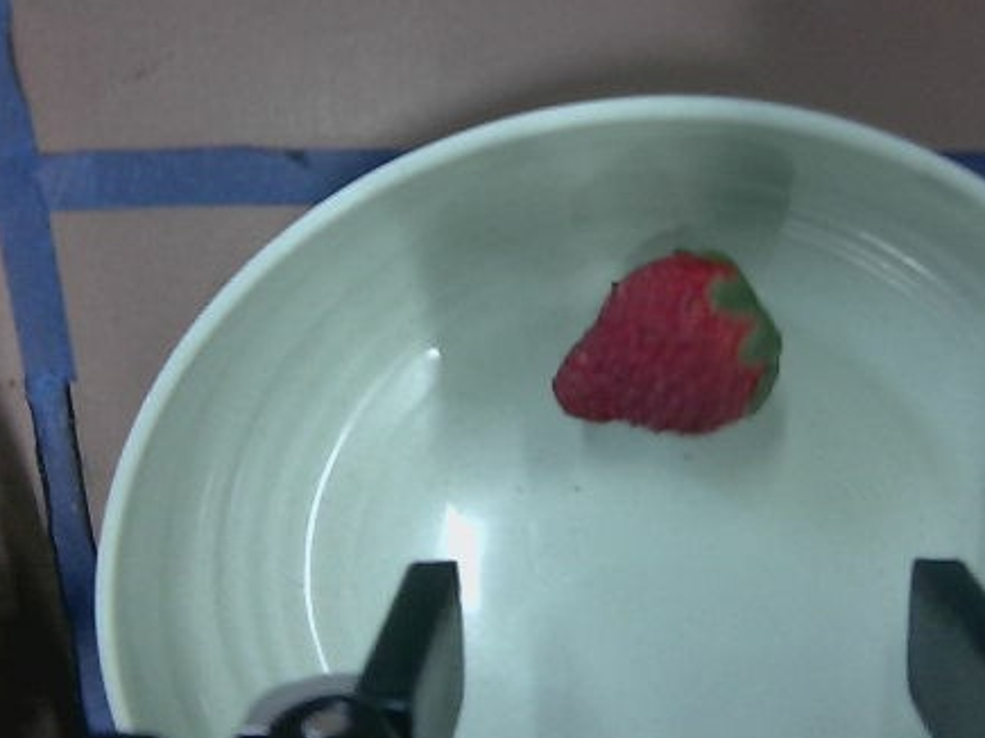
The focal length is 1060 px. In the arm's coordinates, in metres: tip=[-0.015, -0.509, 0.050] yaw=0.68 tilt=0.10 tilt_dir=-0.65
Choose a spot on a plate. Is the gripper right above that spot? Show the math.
Plate: at (691, 723)
Spot straight below the gripper: (671, 492)
Offset right in the image ~ 0.003 m
Offset up in the image ~ -0.052 m
Image right, in the arm's axes = (cos(yaw), sin(yaw)) = (cos(0.68), sin(0.68)) = (0.778, 0.629)
Image up, in the arm's axes = (-sin(yaw), cos(yaw)) = (-0.629, 0.778)
Move = offset right * image right + offset up * image up = 0.003 * (0.778, 0.629) + (-0.052) * (-0.629, 0.778) = (0.035, -0.039) m
New position = tip + move = (-0.015, -0.509) + (0.035, -0.039) = (0.020, -0.548) m
Length of the move = sqrt(0.035**2 + (-0.039)**2) = 0.052 m
Lined up (within 0.02 m)? 0.052 >= 0.02, so no
